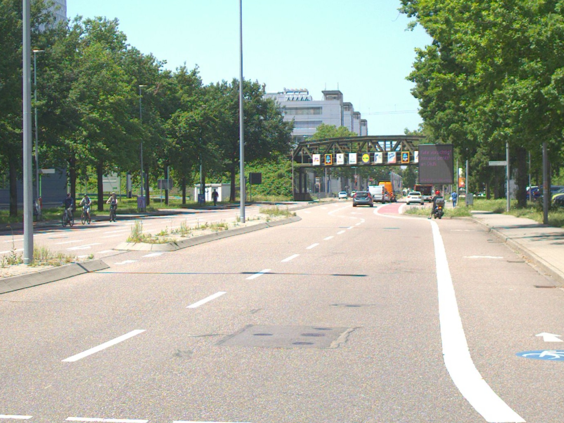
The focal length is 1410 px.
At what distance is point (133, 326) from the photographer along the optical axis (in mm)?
15897

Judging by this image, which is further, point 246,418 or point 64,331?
point 64,331

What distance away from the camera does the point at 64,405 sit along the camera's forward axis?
9894 mm

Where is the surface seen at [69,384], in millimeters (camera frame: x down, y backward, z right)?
(1345, -11043, -1661)

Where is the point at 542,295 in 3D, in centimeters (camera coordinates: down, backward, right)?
(128, -2181, 398)

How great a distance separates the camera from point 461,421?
9.54 m

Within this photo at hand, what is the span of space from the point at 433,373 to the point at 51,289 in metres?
10.4

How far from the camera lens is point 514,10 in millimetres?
36090

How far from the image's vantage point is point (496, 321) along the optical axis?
17.3 metres

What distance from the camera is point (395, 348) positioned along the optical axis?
13.8 metres

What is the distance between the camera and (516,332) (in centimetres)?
1599

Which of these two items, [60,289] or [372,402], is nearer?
[372,402]

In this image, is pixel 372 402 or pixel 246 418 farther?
pixel 372 402

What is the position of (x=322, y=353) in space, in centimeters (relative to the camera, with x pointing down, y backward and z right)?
(135, -1359, 39)

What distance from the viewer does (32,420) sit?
918 centimetres

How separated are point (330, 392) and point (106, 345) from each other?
12.2 feet

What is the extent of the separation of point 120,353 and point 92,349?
0.38 metres

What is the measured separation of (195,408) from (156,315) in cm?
743

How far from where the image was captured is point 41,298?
1971 centimetres

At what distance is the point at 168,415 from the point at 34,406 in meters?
0.98

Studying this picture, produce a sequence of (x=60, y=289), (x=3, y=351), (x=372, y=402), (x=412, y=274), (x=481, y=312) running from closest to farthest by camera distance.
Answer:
(x=372, y=402) → (x=3, y=351) → (x=481, y=312) → (x=60, y=289) → (x=412, y=274)

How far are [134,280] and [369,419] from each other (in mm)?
14437

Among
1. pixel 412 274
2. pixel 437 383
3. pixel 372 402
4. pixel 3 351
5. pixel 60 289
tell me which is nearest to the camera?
pixel 372 402
